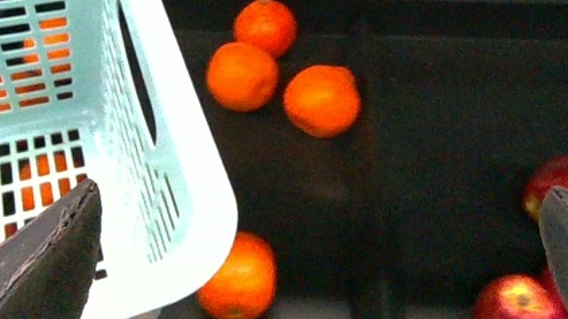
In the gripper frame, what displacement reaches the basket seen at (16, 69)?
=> Left: 209mm, down: 127mm, forward: 286mm
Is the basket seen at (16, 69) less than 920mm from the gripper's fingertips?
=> Yes
